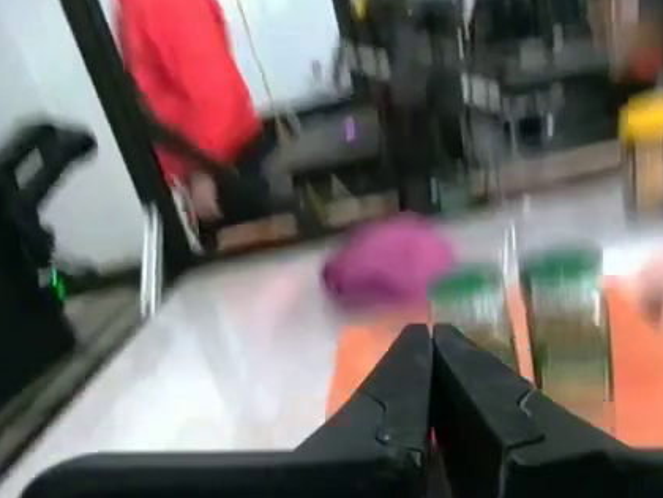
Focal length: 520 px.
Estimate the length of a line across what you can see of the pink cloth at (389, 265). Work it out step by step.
True span ≈ 11.7 cm
Edge pixels: (349, 306), (430, 224)
Apparent span = √((430 - 349)² + (306 - 224)²) = 115 px
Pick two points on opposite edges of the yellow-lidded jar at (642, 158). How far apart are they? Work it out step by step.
True span ≈ 14.4 cm
Edge pixels: (638, 215), (648, 92)
Apparent span = √((648 - 638)² + (215 - 92)²) = 123 px
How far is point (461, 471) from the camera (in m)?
0.080
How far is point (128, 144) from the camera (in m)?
0.696
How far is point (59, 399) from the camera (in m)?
0.500
